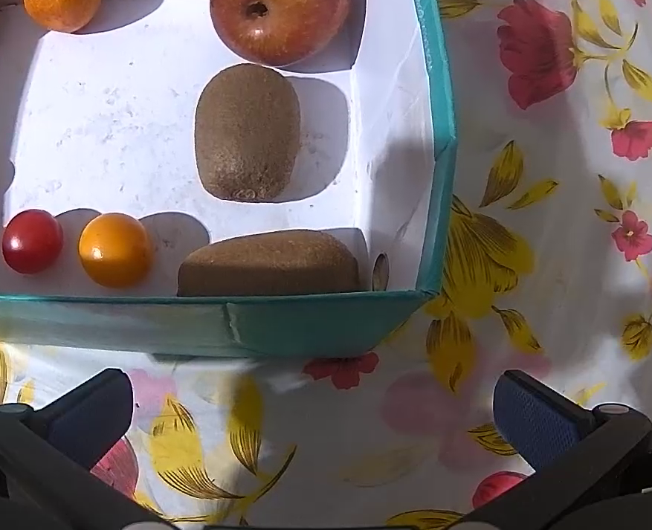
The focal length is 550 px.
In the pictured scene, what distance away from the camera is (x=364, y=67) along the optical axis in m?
0.263

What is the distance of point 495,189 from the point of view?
27.2cm

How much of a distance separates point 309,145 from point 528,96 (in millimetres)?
131

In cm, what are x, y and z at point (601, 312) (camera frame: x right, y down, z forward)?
(14.2, 2.6, 26.1)

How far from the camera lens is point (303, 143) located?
266 millimetres

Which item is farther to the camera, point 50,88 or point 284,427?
point 50,88

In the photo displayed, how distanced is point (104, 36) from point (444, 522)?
0.991ft

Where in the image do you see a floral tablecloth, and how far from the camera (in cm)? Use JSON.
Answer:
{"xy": [637, 186], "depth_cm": 28.5}

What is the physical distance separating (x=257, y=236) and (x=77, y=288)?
0.085 meters

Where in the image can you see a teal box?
(79,313)

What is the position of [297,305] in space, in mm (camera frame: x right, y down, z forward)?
(-7, 10, 140)

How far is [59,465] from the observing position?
6.9 cm

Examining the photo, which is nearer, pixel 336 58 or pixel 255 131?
pixel 255 131

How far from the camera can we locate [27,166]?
24.6cm

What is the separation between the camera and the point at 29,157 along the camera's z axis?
247mm

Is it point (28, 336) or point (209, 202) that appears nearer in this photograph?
point (28, 336)

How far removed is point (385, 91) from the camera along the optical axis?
0.741ft

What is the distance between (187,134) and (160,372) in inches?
4.50

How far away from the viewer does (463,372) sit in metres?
0.244
